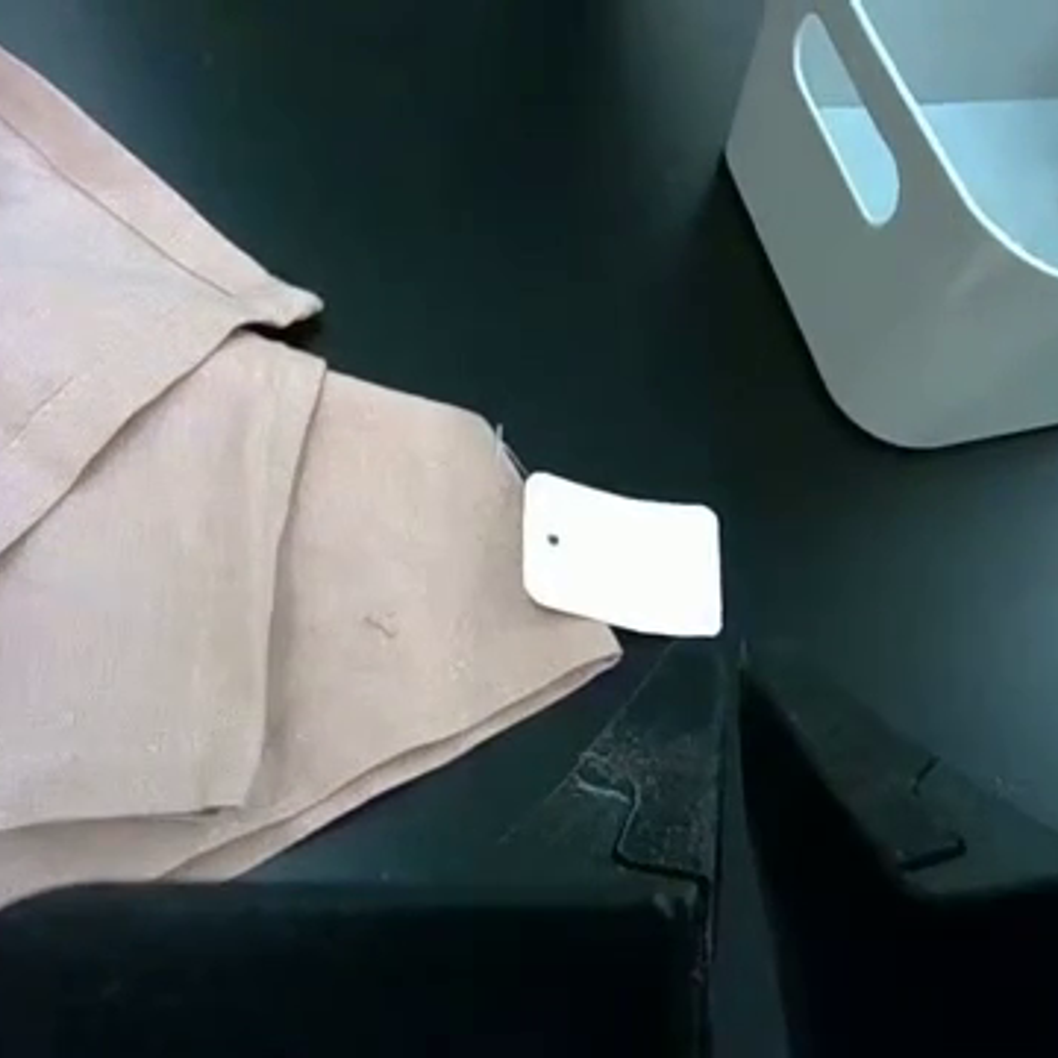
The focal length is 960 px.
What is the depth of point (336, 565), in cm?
20.2
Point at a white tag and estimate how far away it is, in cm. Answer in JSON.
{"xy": [618, 553], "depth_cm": 22.3}
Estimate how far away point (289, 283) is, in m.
0.237
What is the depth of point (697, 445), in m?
0.247
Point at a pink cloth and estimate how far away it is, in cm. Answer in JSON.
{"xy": [127, 615], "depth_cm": 18.2}
